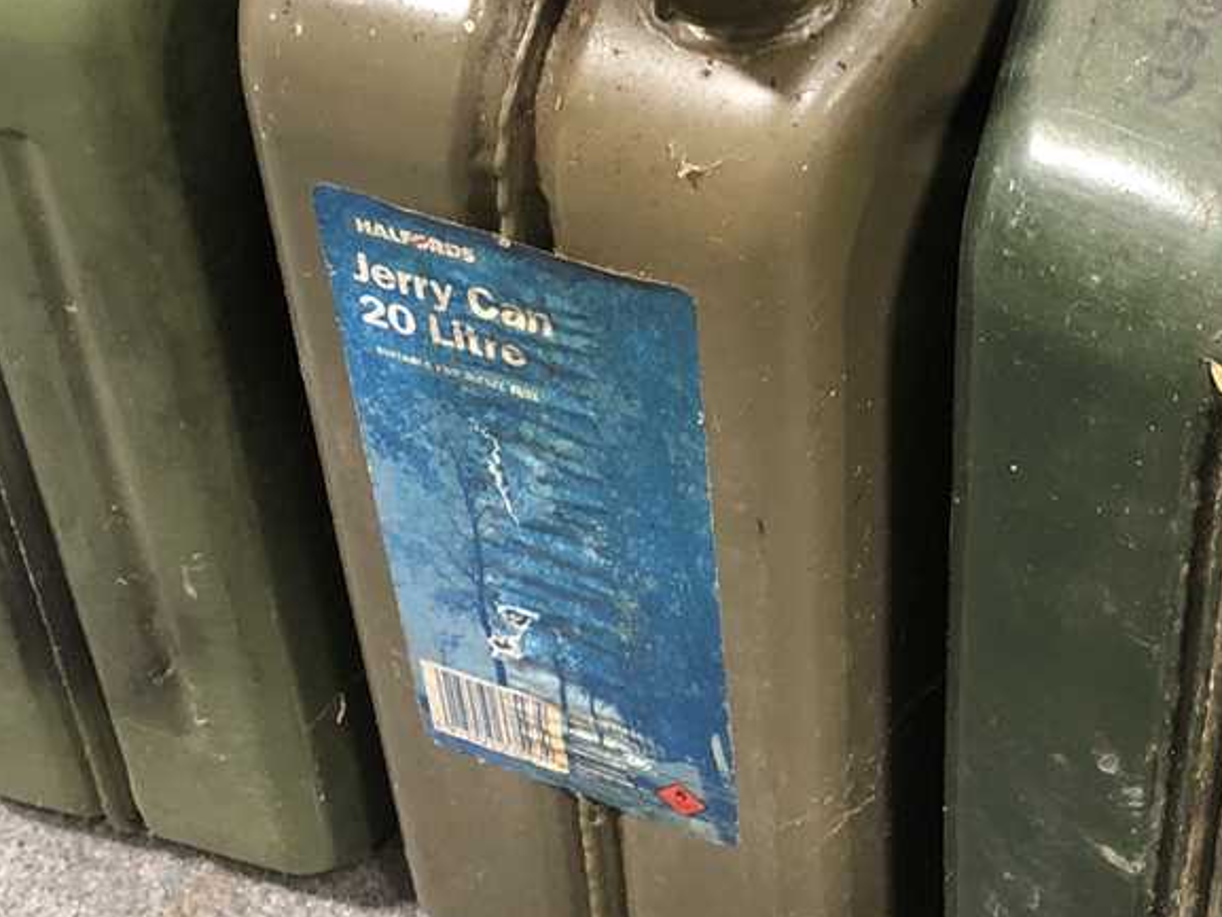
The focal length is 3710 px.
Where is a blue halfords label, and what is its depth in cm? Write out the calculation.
Pixel: (543, 507)
Endpoints: (403, 208), (663, 818)
Span in the image = sqrt((663 - 403)^2 + (818 - 208)^2) = 663 px
Actual span: about 14.8 cm
Distance = focal length * actual span / span in the image = 3710 * 14.8 / 663 = 82.8 cm
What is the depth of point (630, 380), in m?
0.787
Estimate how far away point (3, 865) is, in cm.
103.7
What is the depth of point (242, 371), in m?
0.876
